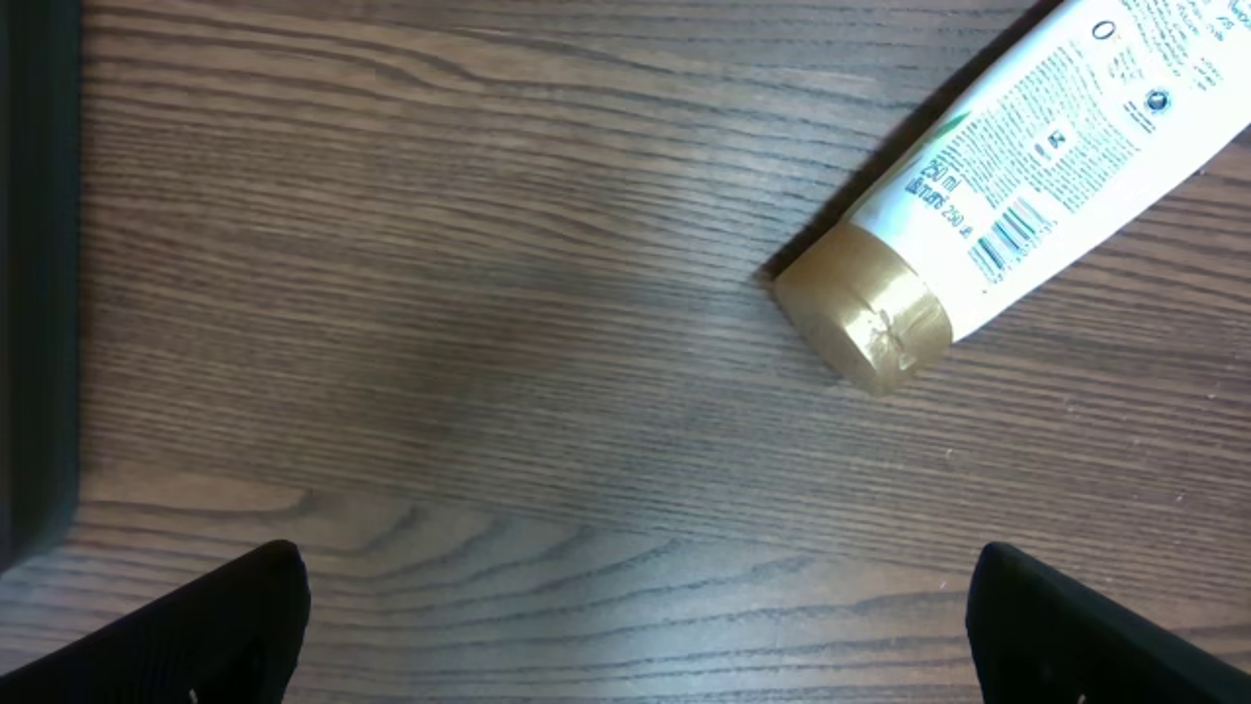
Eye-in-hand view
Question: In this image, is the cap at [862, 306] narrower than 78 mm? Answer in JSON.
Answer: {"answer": true}

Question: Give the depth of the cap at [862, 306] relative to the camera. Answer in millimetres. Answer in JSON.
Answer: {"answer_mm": 168}

